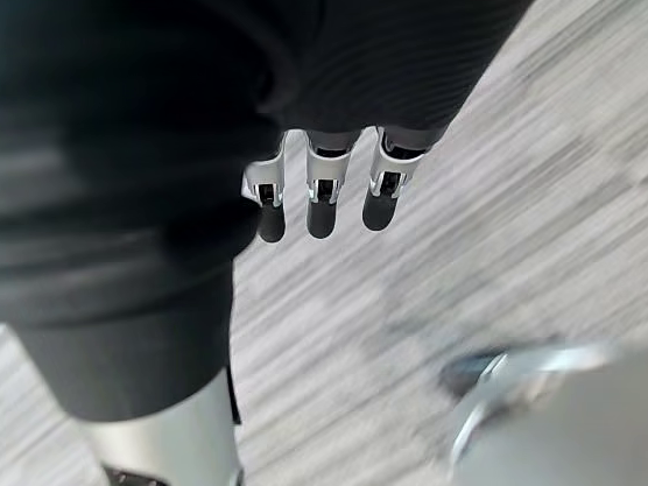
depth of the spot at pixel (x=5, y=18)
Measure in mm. 36
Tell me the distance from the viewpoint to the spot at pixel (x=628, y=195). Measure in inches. 21.1
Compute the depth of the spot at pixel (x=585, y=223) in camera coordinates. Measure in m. 0.546
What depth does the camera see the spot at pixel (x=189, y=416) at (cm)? 5.7
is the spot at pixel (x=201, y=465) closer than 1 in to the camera no
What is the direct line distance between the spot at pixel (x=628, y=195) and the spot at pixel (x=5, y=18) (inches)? 26.9
